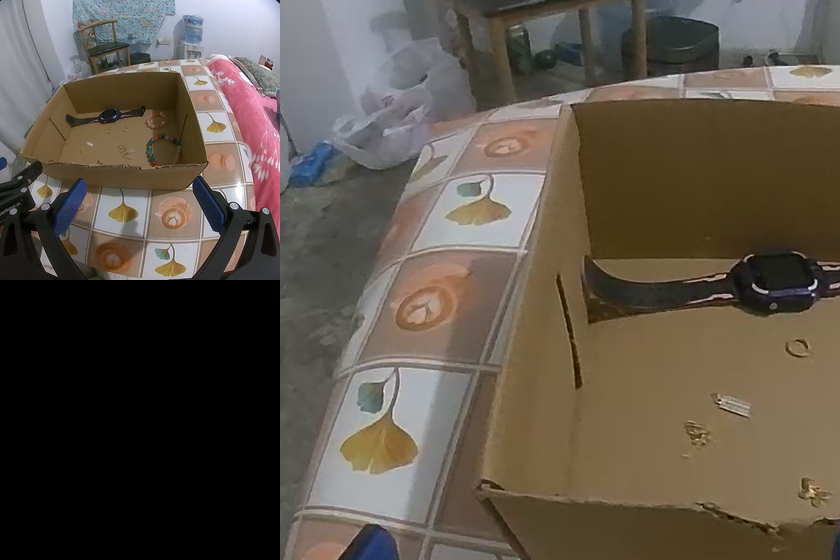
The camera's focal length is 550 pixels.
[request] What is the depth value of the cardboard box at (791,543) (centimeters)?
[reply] about 13.2cm
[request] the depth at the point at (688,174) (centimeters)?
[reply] about 30.3cm
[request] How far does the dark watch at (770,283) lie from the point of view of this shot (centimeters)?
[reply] about 29.9cm
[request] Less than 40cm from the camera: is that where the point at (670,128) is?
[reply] yep
